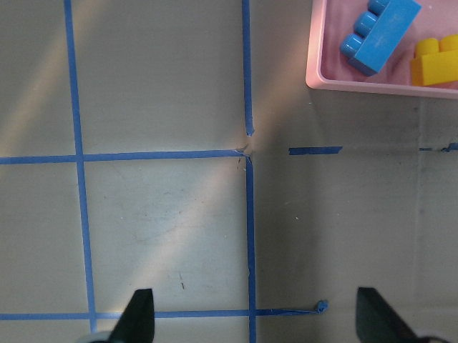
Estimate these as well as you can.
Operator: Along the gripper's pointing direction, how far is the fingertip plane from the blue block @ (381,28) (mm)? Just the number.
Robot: 273
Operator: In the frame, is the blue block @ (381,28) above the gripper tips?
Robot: yes
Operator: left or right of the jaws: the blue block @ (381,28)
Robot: right
